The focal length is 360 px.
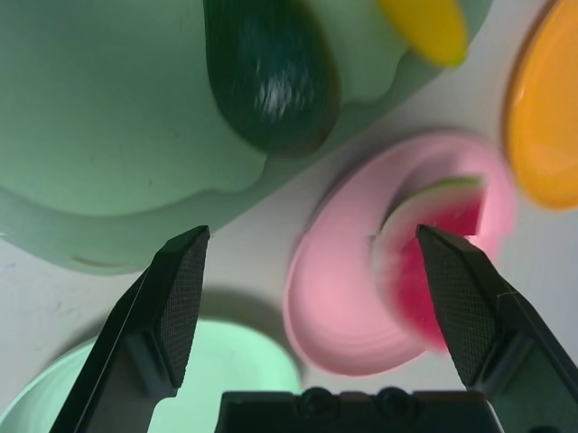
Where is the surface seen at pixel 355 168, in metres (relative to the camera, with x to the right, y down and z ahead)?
(0.044, -0.030, 0.222)

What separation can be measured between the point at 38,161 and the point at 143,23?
0.079 metres

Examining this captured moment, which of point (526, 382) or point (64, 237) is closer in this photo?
point (526, 382)

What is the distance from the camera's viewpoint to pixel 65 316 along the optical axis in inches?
7.57

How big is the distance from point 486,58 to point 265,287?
21.7cm

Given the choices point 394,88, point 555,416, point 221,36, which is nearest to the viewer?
point 555,416

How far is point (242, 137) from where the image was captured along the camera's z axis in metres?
0.169

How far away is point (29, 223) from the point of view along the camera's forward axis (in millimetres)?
171

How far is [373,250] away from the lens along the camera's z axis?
245mm

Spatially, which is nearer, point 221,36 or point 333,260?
point 221,36

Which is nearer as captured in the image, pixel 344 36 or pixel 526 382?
pixel 526 382

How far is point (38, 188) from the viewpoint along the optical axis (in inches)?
6.52

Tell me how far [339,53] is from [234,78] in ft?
0.253

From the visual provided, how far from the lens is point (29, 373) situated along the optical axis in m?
0.197

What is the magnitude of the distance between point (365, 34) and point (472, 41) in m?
0.083

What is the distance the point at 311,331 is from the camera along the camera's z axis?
0.252 metres

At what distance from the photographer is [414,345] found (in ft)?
0.942

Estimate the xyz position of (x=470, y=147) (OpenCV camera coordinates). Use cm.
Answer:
(13.1, -4.8, 24.9)

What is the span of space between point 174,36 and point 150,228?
0.318ft

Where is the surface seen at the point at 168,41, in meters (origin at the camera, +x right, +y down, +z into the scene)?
(-0.054, -0.082, 0.165)

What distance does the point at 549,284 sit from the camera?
1.199 ft

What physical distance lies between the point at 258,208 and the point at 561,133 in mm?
271

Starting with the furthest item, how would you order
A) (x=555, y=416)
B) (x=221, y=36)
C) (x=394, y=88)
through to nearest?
(x=394, y=88) → (x=221, y=36) → (x=555, y=416)
